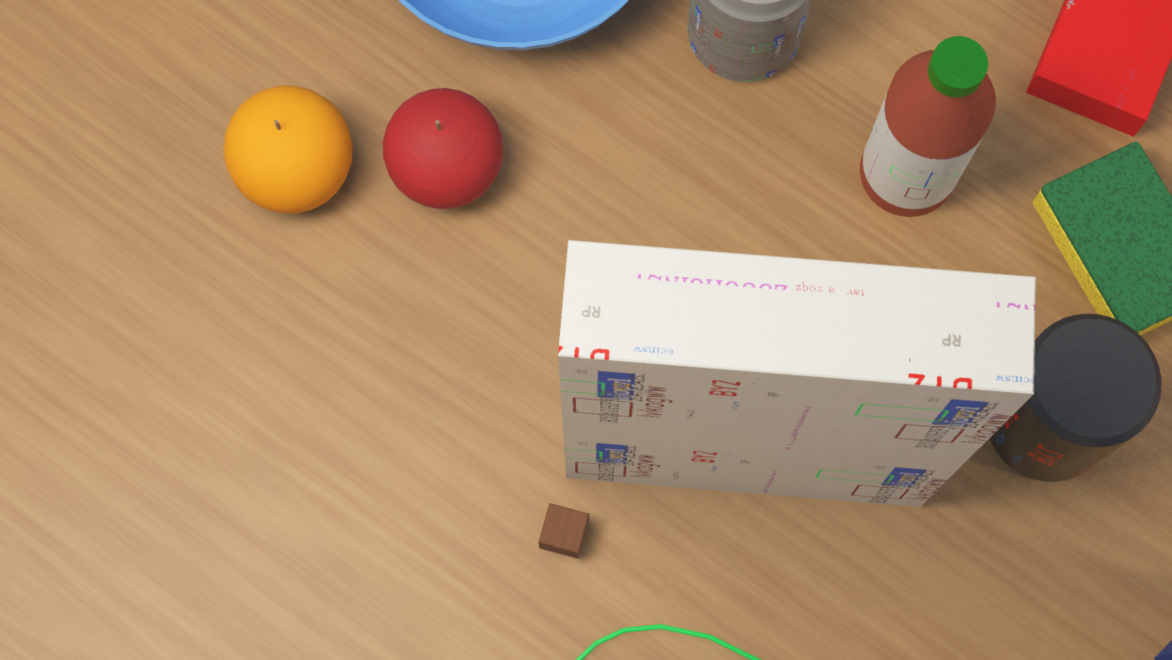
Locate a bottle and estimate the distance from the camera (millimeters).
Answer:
(928, 127), 1022 millimeters

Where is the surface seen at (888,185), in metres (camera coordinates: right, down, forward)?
(0.180, -0.086, 1.108)

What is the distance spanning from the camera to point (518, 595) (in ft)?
3.555

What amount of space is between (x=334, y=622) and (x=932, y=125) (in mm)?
441

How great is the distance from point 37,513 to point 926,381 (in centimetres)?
55.4

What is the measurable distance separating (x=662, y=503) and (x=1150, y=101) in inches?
15.09

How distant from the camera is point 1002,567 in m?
1.088

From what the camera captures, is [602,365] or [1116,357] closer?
[602,365]

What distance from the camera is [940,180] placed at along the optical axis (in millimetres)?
1083

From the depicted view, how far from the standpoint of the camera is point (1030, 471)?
1.085 meters

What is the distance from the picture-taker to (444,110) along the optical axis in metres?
1.093

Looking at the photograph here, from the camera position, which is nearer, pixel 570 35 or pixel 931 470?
pixel 931 470

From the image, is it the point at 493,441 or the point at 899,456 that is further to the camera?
the point at 493,441

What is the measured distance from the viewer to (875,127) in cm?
109.0

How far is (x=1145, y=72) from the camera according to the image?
1.137 metres

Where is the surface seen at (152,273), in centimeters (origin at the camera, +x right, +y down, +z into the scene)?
(-26.3, -3.4, 113.5)

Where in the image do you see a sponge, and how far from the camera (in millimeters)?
(1115, 234), 1111 millimeters

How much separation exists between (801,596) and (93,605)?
16.16 inches

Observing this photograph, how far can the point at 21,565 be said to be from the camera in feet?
3.571
